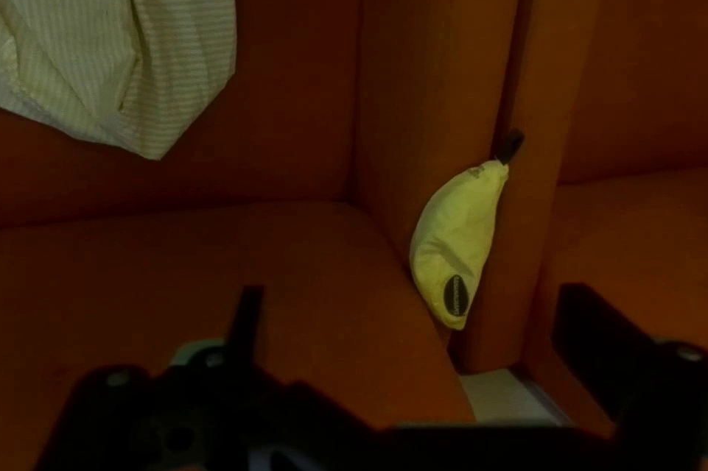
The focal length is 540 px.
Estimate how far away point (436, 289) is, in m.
0.61
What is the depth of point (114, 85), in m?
0.58
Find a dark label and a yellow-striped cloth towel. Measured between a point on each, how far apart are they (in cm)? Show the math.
Dark label: pixel (454, 293), depth ≈ 61.4 cm
Yellow-striped cloth towel: pixel (93, 48), depth ≈ 56.9 cm
Difference across the image ≈ 47.1 cm
Depth difference = 61.4 − 56.9 = 4.5 cm
Distance = √(difference across the image² + depth difference²) = √(47.1² + 4.5²) = 47.3 cm
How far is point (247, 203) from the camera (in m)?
0.75
